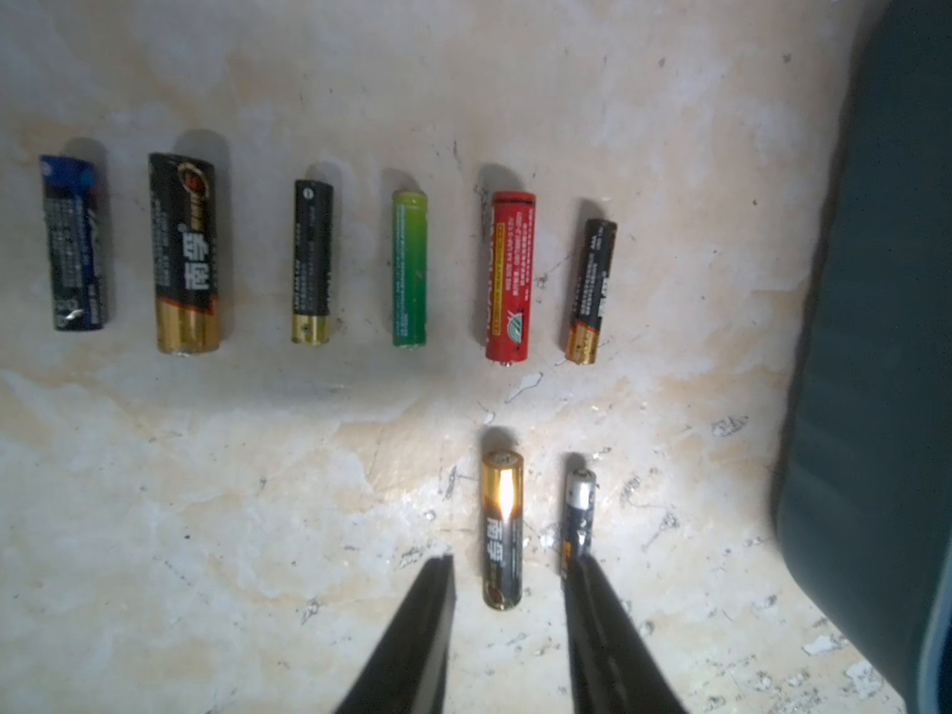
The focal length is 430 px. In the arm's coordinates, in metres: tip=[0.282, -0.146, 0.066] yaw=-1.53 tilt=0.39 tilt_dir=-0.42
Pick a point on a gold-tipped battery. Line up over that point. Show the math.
Gold-tipped battery: at (502, 514)
Going straight down, the gripper lands at: (498, 486)
Offset right in the image: about 0.002 m
Offset up in the image: about -0.009 m
Image right, in the arm's axes = (cos(yaw), sin(yaw)) = (cos(-1.53), sin(-1.53)) = (0.041, -0.999)
Image up, in the arm's axes = (-sin(yaw), cos(yaw)) = (0.999, 0.041)
Move = offset right * image right + offset up * image up = 0.002 * (0.041, -0.999) + (-0.009) * (0.999, 0.041) = (-0.009, -0.002) m
New position = tip + move = (0.282, -0.146) + (-0.009, -0.002) = (0.273, -0.148) m
Distance to move = sqrt((-0.009)^2 + (-0.002)^2) = 0.009 m
Already lined up (within 0.02 m)? 0.009 < 0.02, so yes
